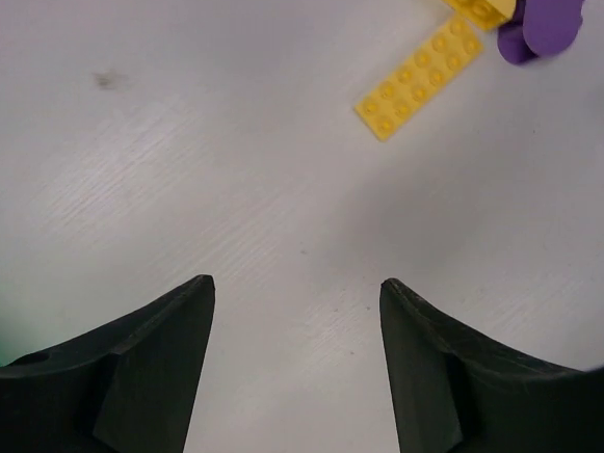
1. Pixel <53, 133> is how far from the camera?
[1] 27.8 cm [2] 13.5 cm [3] 6.5 cm
[1]
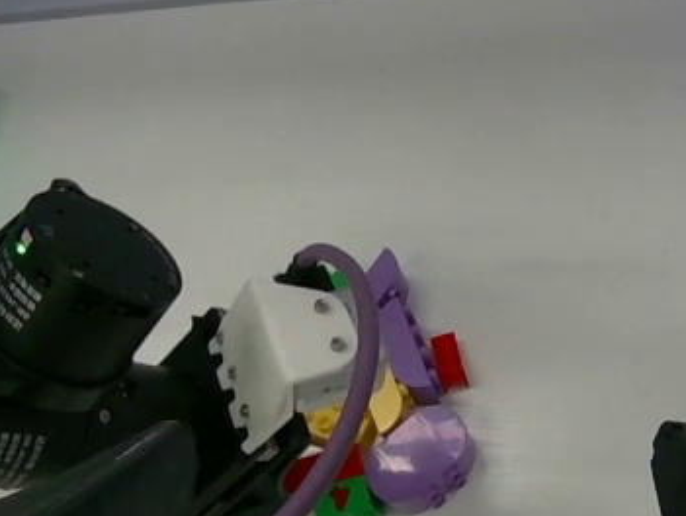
2. Pixel <573, 194> is how far from the camera?
[1] 91.0 cm [2] 15.7 cm [3] 50.7 cm [4] 28.2 cm
[3]
